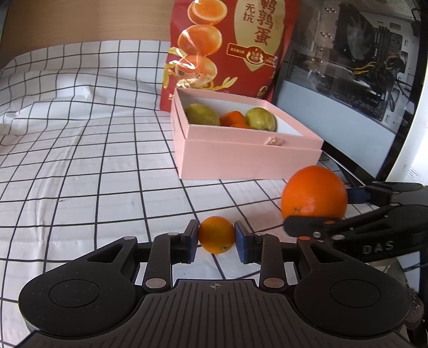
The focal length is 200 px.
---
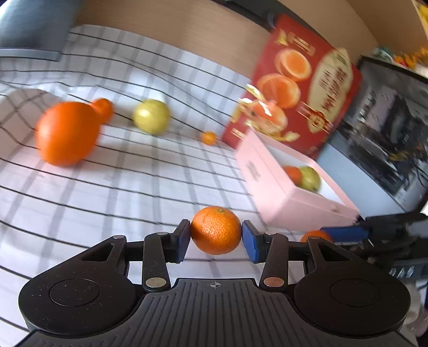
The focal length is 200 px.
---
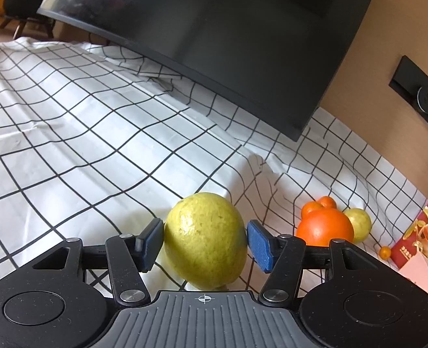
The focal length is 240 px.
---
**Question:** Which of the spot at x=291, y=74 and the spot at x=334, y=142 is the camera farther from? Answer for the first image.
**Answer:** the spot at x=291, y=74

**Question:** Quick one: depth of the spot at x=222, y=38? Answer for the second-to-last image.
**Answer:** 38.2 cm

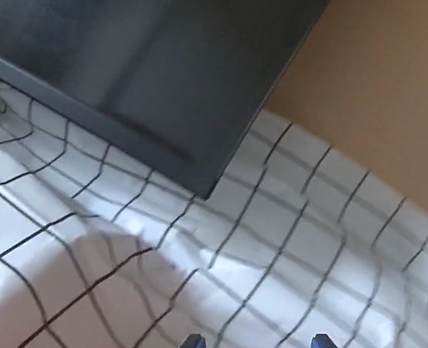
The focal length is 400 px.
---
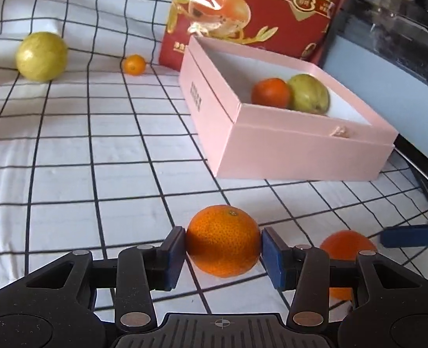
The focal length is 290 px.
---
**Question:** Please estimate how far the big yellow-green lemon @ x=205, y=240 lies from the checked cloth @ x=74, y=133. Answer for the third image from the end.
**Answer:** 20.5 cm

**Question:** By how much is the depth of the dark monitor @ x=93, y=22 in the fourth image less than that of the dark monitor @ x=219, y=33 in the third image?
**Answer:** 6.1 cm

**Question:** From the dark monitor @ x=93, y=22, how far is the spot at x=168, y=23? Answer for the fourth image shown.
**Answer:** 6.3 cm

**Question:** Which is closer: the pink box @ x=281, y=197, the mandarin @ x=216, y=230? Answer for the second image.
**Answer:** the mandarin

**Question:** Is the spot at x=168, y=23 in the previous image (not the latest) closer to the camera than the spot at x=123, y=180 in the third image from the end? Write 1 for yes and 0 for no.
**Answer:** 0

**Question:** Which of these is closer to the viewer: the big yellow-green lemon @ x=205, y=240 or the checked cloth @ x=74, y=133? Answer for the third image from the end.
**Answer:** the big yellow-green lemon

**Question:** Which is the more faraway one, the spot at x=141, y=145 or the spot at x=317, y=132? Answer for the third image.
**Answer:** the spot at x=317, y=132

